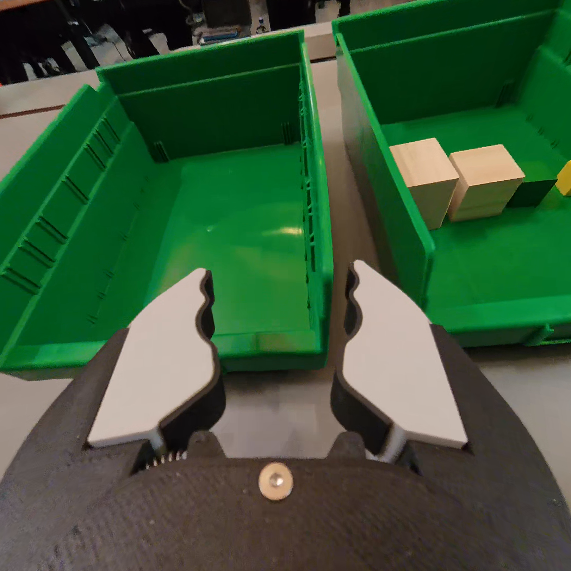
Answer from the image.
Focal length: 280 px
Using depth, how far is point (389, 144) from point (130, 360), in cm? 33.8 cm or so.
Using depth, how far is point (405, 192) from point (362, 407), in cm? 10.6 cm or so.
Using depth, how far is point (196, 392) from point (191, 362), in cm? 1.0 cm or so.
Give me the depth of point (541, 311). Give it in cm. I'd estimate 14.5 cm.
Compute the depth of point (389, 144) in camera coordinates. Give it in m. I'd say 0.318 m.
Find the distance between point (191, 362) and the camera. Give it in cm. Roughly 7.7 cm.
